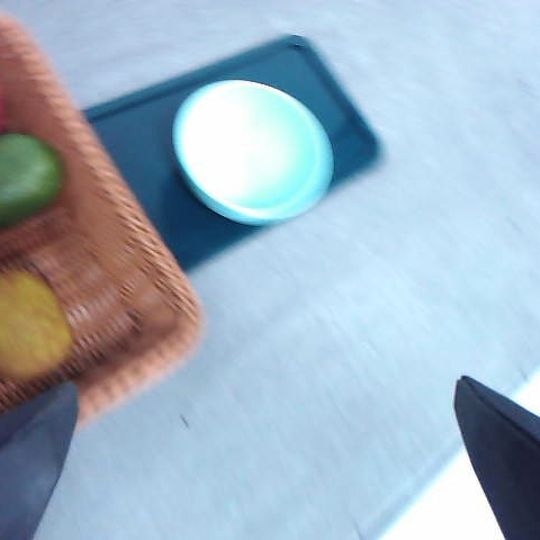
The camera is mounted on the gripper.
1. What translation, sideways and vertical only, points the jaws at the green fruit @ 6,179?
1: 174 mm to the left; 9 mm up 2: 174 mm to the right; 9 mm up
1
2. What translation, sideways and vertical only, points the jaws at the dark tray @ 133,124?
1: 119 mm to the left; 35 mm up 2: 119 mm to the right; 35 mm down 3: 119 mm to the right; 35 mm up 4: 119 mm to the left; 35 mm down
1
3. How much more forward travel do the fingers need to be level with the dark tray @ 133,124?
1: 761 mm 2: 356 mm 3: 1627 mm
2
